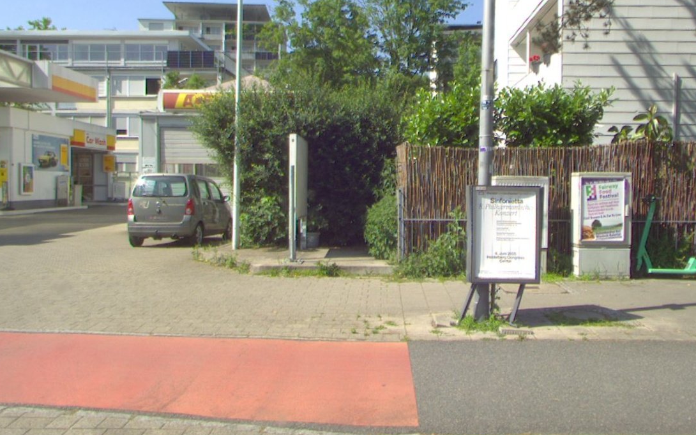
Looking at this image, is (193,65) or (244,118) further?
(193,65)

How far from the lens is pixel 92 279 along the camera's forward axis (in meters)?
8.90

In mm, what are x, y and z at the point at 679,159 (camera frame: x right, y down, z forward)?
(4869, -814, 8988)

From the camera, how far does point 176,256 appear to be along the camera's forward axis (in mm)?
11976

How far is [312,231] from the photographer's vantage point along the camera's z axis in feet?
39.0

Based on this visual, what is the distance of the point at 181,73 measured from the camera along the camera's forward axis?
4320 cm

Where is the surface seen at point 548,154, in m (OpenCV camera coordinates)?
(2.94, -0.88, 9.06)

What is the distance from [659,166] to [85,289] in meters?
8.13

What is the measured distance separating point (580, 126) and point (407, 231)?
3.49 meters

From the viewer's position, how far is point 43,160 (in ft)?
97.9

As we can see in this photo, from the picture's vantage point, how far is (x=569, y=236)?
30.3ft

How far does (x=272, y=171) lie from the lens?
460 inches

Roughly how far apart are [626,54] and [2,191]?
25062 mm

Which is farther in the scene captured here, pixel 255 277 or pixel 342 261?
pixel 342 261

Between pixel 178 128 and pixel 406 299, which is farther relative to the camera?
pixel 178 128

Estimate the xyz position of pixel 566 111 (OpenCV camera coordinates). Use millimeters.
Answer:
(3337, -1564, 9409)

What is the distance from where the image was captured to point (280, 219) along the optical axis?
11.6m

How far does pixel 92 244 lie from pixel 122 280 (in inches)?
253

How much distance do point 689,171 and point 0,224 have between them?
2014cm

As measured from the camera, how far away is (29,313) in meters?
6.91

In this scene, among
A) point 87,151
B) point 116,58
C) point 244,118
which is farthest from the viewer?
point 116,58

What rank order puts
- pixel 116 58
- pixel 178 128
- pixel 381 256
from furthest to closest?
pixel 116 58 > pixel 178 128 > pixel 381 256

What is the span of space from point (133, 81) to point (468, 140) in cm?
4030
